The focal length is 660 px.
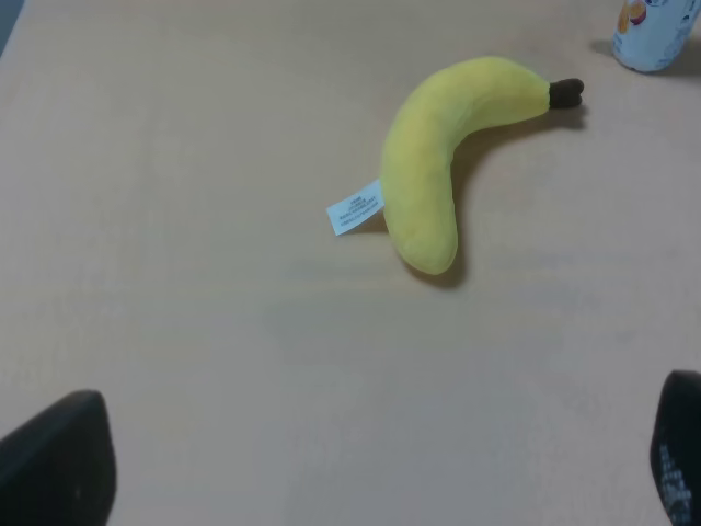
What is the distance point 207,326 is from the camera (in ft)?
1.28

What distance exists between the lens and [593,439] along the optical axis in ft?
1.18

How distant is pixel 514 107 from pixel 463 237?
99 mm

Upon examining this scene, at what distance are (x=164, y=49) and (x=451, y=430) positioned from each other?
1.166ft

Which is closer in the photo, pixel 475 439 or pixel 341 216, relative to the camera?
pixel 475 439

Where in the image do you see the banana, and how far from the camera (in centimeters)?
[438, 152], 40.2 centimeters

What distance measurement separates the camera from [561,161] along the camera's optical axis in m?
0.46

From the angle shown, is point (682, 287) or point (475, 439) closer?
point (475, 439)

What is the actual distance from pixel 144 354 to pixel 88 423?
27.7 centimetres

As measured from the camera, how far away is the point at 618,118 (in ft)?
1.60

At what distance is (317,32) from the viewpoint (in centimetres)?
52.8

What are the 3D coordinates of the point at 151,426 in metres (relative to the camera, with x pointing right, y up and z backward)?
(-0.110, -0.085, -0.358)

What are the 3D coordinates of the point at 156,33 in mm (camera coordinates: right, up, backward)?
(-156, 181, -519)

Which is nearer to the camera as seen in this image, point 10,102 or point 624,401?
point 624,401

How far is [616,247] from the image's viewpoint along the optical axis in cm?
42.7

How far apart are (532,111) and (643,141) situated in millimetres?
85

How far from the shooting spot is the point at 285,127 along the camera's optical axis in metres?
0.47

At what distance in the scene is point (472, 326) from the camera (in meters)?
0.39
